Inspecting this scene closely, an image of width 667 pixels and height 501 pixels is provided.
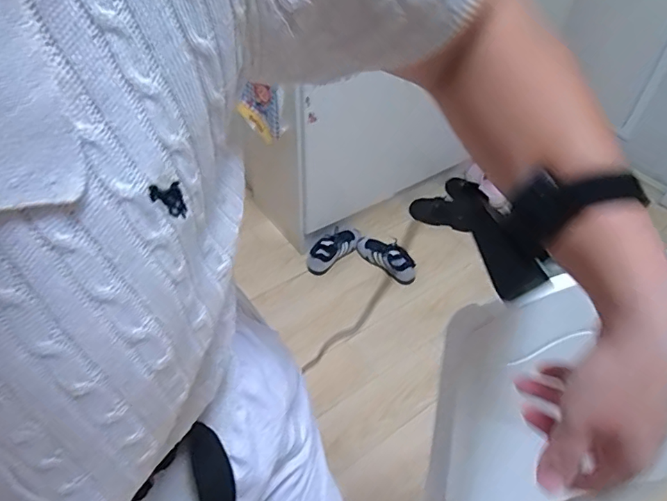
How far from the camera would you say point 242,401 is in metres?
0.39

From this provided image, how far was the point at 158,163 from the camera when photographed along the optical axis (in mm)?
167

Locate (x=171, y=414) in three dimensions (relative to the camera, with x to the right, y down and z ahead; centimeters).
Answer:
(-7.3, 7.4, 22.0)

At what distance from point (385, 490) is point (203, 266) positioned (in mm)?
1078

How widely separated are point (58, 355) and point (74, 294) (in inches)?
0.86

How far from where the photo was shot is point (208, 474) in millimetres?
337

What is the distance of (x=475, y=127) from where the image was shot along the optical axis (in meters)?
0.30

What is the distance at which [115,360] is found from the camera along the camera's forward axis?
0.574 feet

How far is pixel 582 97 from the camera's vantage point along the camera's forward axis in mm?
274

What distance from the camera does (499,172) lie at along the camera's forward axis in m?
0.30

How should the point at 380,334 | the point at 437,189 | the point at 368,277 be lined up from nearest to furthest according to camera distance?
1. the point at 380,334
2. the point at 368,277
3. the point at 437,189

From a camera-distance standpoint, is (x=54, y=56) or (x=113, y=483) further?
(x=113, y=483)

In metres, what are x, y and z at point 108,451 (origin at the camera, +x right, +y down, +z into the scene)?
(-0.089, 0.079, 0.192)

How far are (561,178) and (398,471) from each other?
104.7 cm

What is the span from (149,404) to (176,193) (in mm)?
87

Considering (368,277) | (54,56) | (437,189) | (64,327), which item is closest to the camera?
(54,56)

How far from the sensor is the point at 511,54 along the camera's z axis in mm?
273

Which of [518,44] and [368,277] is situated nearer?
[518,44]

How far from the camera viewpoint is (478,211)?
1.76m

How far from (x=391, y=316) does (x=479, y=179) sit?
613 mm

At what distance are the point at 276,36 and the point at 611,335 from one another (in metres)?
0.23

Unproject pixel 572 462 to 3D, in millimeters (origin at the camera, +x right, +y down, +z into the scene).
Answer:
(137, 121, 280)

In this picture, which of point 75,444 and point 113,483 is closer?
point 75,444
